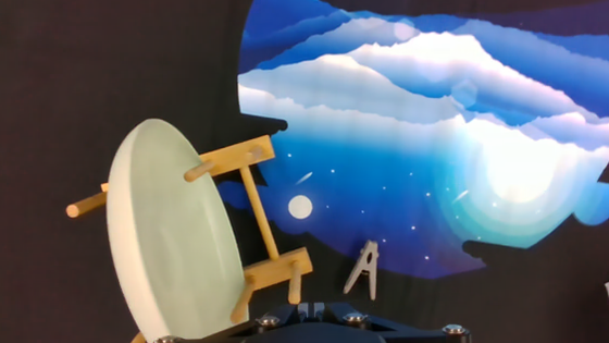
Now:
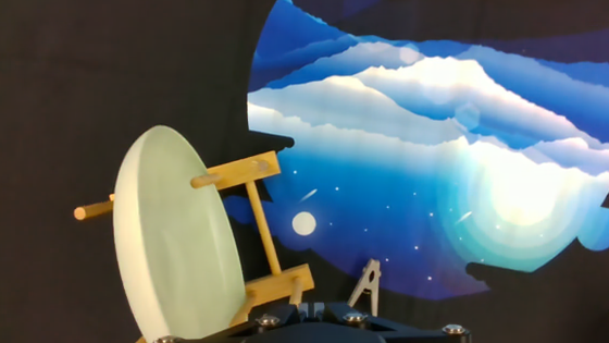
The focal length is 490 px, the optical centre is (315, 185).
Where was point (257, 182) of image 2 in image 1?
[251, 167]
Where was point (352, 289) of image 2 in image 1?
[350, 270]
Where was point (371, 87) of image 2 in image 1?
[365, 66]
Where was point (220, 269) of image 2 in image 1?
[217, 256]
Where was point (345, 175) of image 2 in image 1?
[340, 157]
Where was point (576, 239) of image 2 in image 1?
[572, 214]
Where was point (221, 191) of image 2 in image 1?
[215, 177]
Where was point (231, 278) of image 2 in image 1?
[229, 266]
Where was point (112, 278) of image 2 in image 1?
[109, 267]
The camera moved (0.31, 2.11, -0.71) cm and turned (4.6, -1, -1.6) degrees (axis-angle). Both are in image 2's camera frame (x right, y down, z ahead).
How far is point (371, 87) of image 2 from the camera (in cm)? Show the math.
In image 1: (365, 66)
Lens distortion: small
Corrected for the turn = (365, 66) rotated by (-4.6, 1, 1.6) degrees = (376, 108)
Shift in y = 108 - 87 = 21 px
Pixels from centre = 108 - 185 = -77 px
Depth = (focal length * move down - pixels from centre * move ahead) / shift = (490 * 2.11 - (-77) * (-0.71)) / 21 = (1033.9 - 54.67) / 21 = 979.23 / 21 = 46.6 cm
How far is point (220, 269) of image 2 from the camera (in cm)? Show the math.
In image 1: (217, 256)
Lens distortion: small
Corrected for the turn = (217, 256) rotated by (-4.6, 1, 1.6) degrees = (222, 294)
Shift in y = 294 - 269 = 25 px
Pixels from centre = 294 - 185 = 109 px
Depth = (focal length * move down - pixels from centre * move ahead) / shift = (490 * 2.11 - 109 * (-0.71)) / 25 = (1033.9 - (-77.39)) / 25 = 1111.29 / 25 = 44.5 cm
